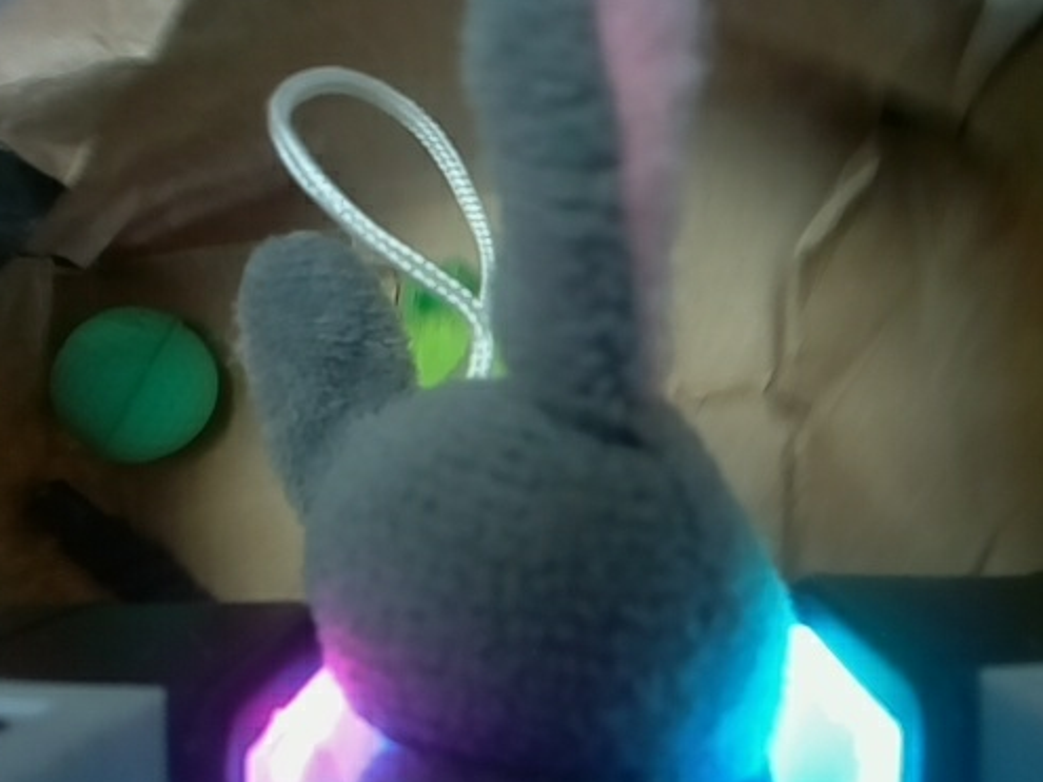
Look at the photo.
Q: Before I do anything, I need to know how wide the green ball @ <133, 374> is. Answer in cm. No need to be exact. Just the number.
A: 4
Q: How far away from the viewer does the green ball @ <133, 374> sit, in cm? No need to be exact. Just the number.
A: 17
